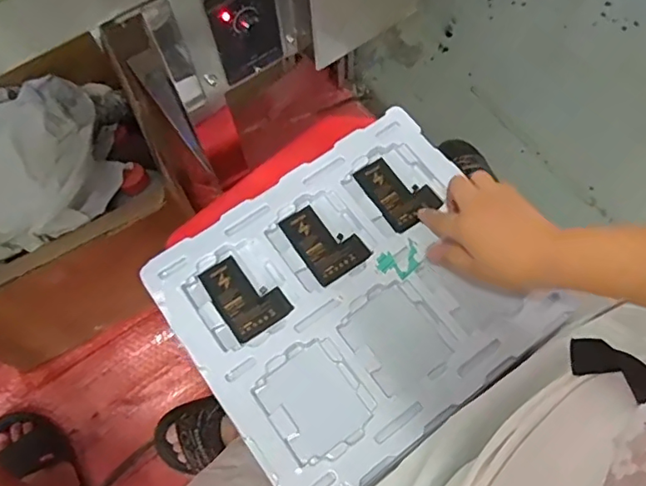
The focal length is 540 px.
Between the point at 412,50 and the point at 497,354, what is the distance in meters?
0.964

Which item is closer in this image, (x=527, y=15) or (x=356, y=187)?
(x=356, y=187)

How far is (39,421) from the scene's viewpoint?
945 mm

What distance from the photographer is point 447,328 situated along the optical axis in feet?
1.619

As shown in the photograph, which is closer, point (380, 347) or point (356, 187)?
point (380, 347)

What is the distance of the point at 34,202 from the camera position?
2.437 feet

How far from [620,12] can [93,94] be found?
1214 millimetres

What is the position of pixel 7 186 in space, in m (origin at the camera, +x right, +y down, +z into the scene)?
(-0.408, -0.073, 0.733)

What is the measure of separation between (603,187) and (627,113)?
0.702 feet

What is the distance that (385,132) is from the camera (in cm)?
57.4

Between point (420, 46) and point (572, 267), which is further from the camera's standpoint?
point (420, 46)

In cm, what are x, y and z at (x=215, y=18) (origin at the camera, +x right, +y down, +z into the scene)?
(-8.4, -17.6, 43.4)

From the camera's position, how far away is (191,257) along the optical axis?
20.79 inches

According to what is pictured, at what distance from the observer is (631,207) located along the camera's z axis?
3.586 feet

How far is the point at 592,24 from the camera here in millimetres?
1295

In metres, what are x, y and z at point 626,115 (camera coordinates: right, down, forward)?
(0.687, -0.289, 1.190)

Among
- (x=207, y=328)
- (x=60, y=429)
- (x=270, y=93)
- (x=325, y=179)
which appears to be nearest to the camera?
(x=207, y=328)

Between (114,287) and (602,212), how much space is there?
94.4 cm

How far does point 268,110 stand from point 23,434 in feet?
2.403

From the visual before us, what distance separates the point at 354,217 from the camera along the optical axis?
1.783 ft

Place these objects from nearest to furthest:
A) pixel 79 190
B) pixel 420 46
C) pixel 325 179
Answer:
pixel 325 179 < pixel 79 190 < pixel 420 46

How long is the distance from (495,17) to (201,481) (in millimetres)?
1229

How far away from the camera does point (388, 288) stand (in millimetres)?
512
